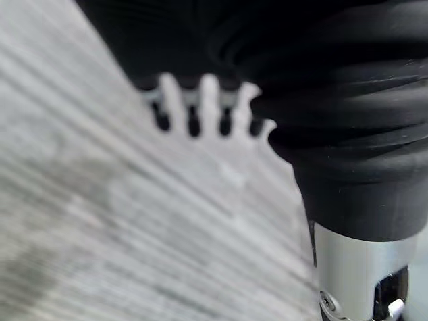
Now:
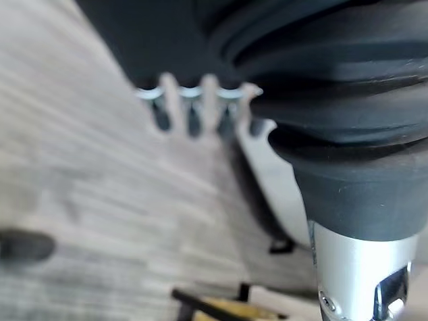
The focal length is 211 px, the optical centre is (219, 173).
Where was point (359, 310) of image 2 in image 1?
moved
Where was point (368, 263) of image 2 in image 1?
moved
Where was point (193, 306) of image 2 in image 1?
out of view
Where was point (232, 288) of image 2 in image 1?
out of view
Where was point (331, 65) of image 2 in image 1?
on the gripper
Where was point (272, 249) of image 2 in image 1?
out of view
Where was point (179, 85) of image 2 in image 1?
on the gripper
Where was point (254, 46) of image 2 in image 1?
on the gripper
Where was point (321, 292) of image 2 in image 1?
on the gripper
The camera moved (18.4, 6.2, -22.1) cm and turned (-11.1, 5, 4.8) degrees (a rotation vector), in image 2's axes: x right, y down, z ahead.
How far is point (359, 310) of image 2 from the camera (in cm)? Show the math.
Match in image 1: it moved, so can't triangulate
Depth: about 10.9 cm
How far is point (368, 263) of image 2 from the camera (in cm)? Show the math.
Match in image 1: it moved, so can't triangulate
Depth: about 9.6 cm
